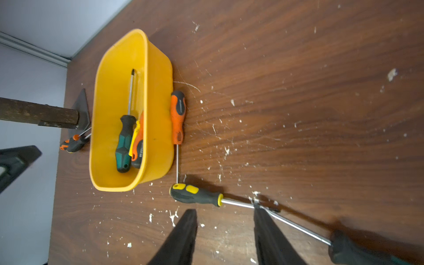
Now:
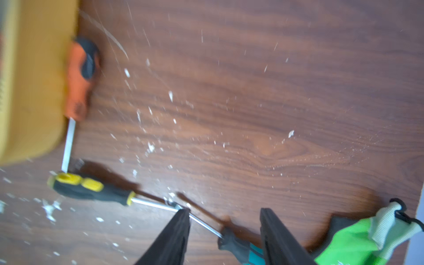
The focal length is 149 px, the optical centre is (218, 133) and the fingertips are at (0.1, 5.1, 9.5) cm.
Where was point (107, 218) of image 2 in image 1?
[208, 224]
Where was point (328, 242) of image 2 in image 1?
out of view
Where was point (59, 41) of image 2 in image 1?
[165, 98]
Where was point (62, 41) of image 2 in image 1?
[167, 98]
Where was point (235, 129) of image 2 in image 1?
[303, 103]
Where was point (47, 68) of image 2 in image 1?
[162, 114]
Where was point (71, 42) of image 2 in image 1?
[171, 96]
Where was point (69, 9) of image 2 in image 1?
[168, 80]
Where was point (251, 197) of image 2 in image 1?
[362, 180]
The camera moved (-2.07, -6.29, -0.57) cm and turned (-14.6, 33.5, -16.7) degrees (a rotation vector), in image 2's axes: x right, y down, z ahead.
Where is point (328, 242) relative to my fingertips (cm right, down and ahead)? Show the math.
Same point in image 1: out of view, so can't triangulate
Depth by eye ~ 20.6 cm
Right of the camera ~ 15.2 cm
Down from the camera ~ 14.2 cm
From the fingertips = (right, down, depth) - fingertips = (15.2, 14.2, 20.6) - (0.1, 5.1, 9.5) = (15.1, 9.1, 11.1) cm
Between the fingers? no
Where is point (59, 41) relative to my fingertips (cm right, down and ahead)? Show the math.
Same point in image 1: (165, 98)
Lens distortion: small
With the camera's turn undone = (165, 98) rotated by (14.6, -33.5, 16.7) degrees = (32, -26)
Parallax in y = -26 - 41 = -67 px
Pixels from centre = -26 - 133 = -159 px
Depth = (focal length * move down - pixels from centre * move ahead) / parallax = (149 * (-6.29) - (-159) * (-0.57)) / (-67) = (-937.21 - 90.63) / (-67) = -1027.84 / (-67) = 15.3 cm
Right of the camera ~ -16.5 cm
Down from the camera ~ -8.8 cm
From the fingertips = (right, down, depth) - fingertips = (-16.5, -8.8, 15.3) - (0.1, 5.1, 9.5) = (-16.6, -13.9, 5.8) cm
Between the fingers? no
